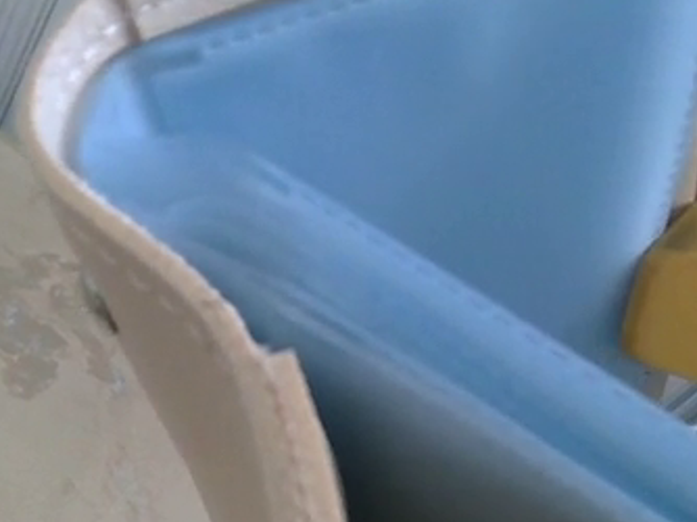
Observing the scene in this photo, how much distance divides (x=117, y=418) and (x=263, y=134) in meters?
0.386

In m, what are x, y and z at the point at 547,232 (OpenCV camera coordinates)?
(0.023, -0.003, 0.097)

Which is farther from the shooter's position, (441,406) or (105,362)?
(105,362)

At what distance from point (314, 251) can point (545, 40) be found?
3.5 centimetres

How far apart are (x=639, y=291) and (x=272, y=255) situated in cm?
5.4

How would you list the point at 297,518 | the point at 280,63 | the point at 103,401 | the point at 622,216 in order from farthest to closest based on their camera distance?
the point at 103,401 > the point at 622,216 > the point at 280,63 > the point at 297,518

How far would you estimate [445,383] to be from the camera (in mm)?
63

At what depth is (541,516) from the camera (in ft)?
0.211

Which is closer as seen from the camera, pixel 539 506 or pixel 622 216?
pixel 539 506

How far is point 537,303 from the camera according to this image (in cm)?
10.2

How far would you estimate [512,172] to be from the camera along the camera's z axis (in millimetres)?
91

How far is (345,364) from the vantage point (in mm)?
65

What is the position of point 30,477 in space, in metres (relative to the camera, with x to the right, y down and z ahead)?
(-0.151, 0.102, 0.372)

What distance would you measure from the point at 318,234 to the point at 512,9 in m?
0.033

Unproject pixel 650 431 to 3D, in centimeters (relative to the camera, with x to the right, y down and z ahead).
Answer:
(2.3, 1.3, 6.2)

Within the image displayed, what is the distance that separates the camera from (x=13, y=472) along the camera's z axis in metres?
0.368

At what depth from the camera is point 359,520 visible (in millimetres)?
77

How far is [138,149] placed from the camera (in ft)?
0.237

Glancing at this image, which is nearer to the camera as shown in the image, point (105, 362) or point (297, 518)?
point (297, 518)

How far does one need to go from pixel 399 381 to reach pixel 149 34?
0.037 m

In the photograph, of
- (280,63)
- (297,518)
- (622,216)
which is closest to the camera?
(297,518)

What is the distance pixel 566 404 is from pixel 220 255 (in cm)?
3.0

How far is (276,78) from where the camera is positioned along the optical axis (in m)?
0.078
